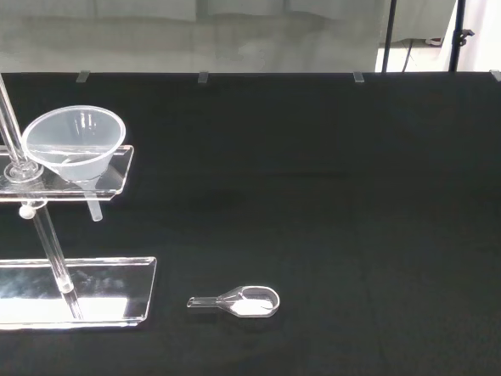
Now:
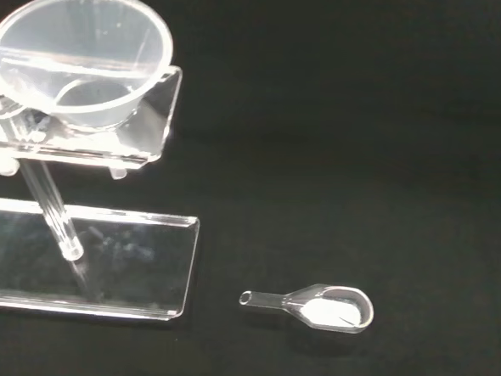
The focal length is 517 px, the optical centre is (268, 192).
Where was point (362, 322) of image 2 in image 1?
[273, 308]
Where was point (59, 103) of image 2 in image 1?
[61, 169]
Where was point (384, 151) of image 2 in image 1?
[288, 202]
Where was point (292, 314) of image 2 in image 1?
[224, 309]
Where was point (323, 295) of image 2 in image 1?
[243, 294]
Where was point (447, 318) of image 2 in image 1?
[333, 302]
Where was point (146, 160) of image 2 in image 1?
[113, 194]
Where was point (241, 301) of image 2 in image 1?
[188, 305]
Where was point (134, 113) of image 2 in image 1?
[105, 171]
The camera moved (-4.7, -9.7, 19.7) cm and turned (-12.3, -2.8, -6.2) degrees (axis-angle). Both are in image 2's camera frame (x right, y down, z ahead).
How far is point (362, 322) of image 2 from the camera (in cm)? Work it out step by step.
In image 1: (273, 308)
Lens distortion: small
Without the rotation = (273, 308) rotated by (12.3, 2.8, 6.2) degrees = (292, 197)
Shift in y = 197 - 322 = -125 px
Pixels from centre = 197 - 192 = 5 px
Depth = (focal length × move down - pixels from centre × move ahead) / shift = (517 × (-9.7) - 5 × 19.7) / (-125) = (-5014.9 - 98.5) / (-125) = -5113.4 / (-125) = 40.9 cm
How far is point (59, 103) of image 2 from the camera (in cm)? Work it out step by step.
In image 1: (61, 169)
Lens distortion: small
Without the rotation = (61, 169) rotated by (12.3, 2.8, 6.2) degrees = (92, 35)
Shift in y = 35 - 103 = -68 px
Pixels from centre = 35 - 192 = -157 px
Depth = (focal length × move down - pixels from centre × move ahead) / shift = (517 × (-9.7) - (-157) × 19.7) / (-68) = (-5014.9 - (-3092.9)) / (-68) = -1922 / (-68) = 28.3 cm
